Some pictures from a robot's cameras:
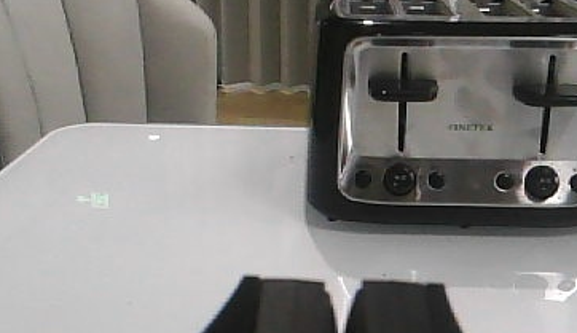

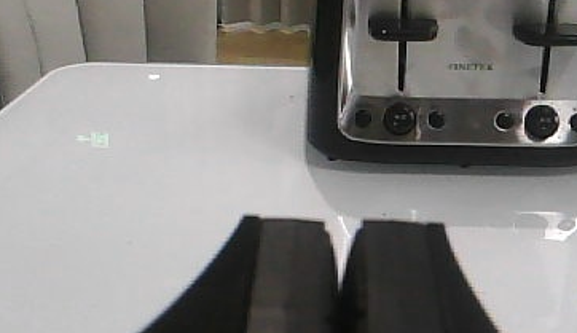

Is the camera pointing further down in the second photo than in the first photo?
yes
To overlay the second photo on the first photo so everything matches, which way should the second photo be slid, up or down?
down
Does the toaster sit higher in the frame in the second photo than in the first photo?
yes
